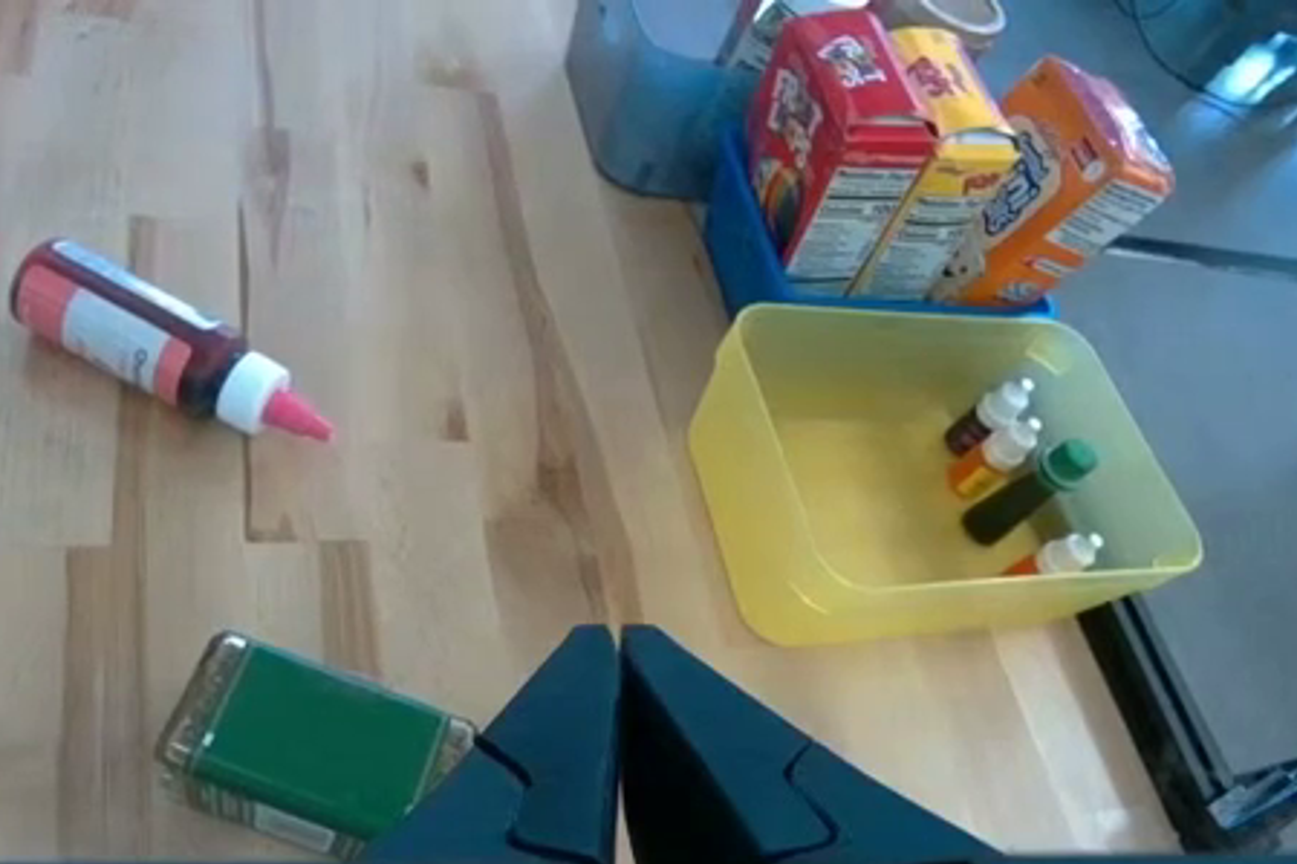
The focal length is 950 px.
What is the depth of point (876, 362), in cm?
41.3
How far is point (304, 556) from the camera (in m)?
0.335
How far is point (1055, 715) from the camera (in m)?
0.392
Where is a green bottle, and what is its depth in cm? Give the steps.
Location: (998, 515)
Opposite edges: (969, 537), (1090, 447)
Apparent span = sqrt((1090 - 969)^2 + (537 - 447)^2) = 151 px
Real span ≈ 6.6 cm
Distance from the camera = focal length * real span / apparent span = 950 * 6.6 / 151 = 41.5 cm
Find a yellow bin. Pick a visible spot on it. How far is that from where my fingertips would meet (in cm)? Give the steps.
Where the fingertips would meet: at (636, 679), depth ≈ 10.9 cm
Yellow bin: at (844, 385), depth ≈ 42.2 cm
Forward = object depth - fingertip depth = 42.2 - 10.9 = 31.3 cm
Right of the fingertips ≈ 12.4 cm
Down from the fingertips ≈ -7.8 cm
Total distance = sqrt(forward^2 + right^2 + down^2) = sqrt(31.3^2 + 12.4^2 + (-7.8)^2) = 34.6 cm
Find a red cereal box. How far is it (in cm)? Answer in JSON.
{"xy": [844, 134], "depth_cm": 35.2}
